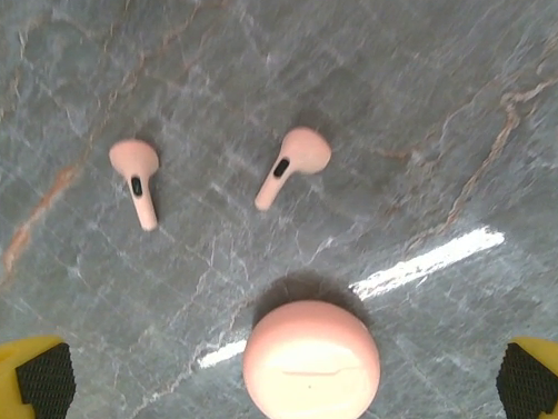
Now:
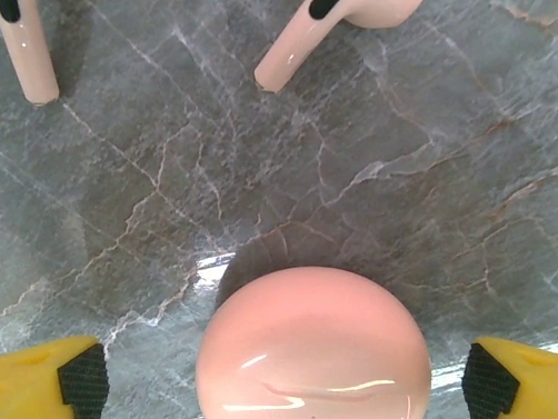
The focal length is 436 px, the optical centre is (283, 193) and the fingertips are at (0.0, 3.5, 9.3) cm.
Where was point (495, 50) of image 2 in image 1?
[378, 172]
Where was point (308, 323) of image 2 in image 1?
[300, 331]
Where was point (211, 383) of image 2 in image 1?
[252, 373]
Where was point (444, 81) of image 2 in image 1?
[355, 191]
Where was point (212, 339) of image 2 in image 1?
[250, 349]
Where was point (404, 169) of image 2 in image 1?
[344, 240]
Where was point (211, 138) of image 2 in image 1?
[237, 236]
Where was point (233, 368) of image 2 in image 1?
[263, 362]
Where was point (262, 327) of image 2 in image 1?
[277, 338]
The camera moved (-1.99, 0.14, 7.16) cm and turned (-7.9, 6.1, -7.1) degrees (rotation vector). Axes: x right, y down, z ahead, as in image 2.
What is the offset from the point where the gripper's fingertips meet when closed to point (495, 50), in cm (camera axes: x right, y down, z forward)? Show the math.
In image 1: (378, 172)
Lens distortion: small
With the camera's turn undone = (378, 172) rotated by (7.9, -6.1, 7.1) degrees = (337, 121)
Parallax in x = 337 - 495 = -158 px
Pixels from centre = 337 - 283 = 54 px
Depth = (focal length * move right - pixels from centre * move ahead) / parallax = (436 * (-1.99) - 54 * 7.16) / (-158) = (-867.64 - 386.64) / (-158) = -1254.28 / (-158) = 7.9 cm
Right of the camera = (x - centre x) * depth / focal length = (495 - 283) * 7.9 / 436 = 3.8 cm
Down from the camera = (y - centre y) * depth / focal length = (50 - 193) * 7.9 / 436 = -2.6 cm
From the fingertips = (right, down, depth) - fingertips = (3.8, -2.6, 7.9) - (0.0, 3.5, 9.3) = (3.8, -6.1, -1.4) cm
Between the fingers? no
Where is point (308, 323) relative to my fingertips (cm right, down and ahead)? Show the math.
In image 1: (300, 331)
Lens distortion: small
With the camera's turn undone = (300, 331) rotated by (7.9, -6.1, 7.1) degrees = (241, 266)
Parallax in x = 241 - 308 = -67 px
Pixels from centre = 241 - 283 = -42 px
Depth = (focal length * move right - pixels from centre * move ahead) / parallax = (436 * (-1.99) - (-42) * 7.16) / (-67) = (-867.64 - (-300.72)) / (-67) = -566.92 / (-67) = 8.5 cm
Right of the camera = (x - centre x) * depth / focal length = (308 - 283) * 8.5 / 436 = 0.5 cm
Down from the camera = (y - centre y) * depth / focal length = (323 - 193) * 8.5 / 436 = 2.5 cm
From the fingertips = (right, down, depth) - fingertips = (0.5, 2.5, 8.5) - (0.0, 3.5, 9.3) = (0.5, -1.0, -0.8) cm
Between the fingers? maybe
